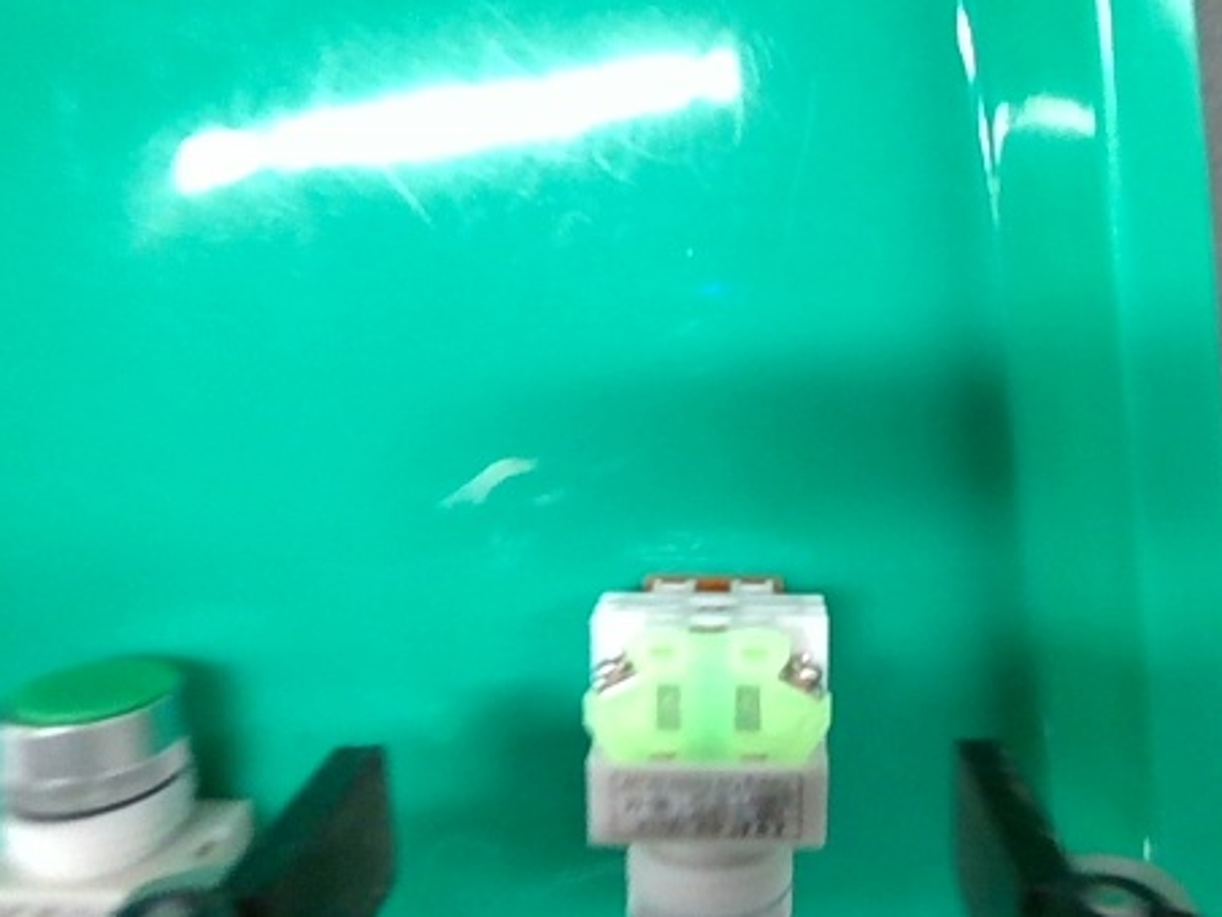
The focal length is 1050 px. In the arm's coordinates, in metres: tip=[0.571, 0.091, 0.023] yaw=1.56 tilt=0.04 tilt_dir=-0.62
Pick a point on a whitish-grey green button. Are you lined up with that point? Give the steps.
Whitish-grey green button: at (709, 769)
Spot straight below the gripper: (674, 818)
Gap right in the image ≈ 0.006 m
Gap up in the image ≈ 0.009 m
Image right, in the arm's axes = (cos(yaw), sin(yaw)) = (cos(1.56), sin(1.56)) = (0.011, 1.000)
Image up, in the arm's axes = (-sin(yaw), cos(yaw)) = (-1.000, 0.011)
Move = gap right × image right + gap up × image up = 0.006 × (0.011, 1.000) + 0.009 × (-1.000, 0.011) = (-0.009, 0.006) m
New position = tip + move = (0.571, 0.091) + (-0.009, 0.006) = (0.562, 0.097) m
Length of the move = √((-0.009)² + 0.006²) = 0.011 m
Lined up (within 0.02 m)? 0.011 < 0.02, so yes
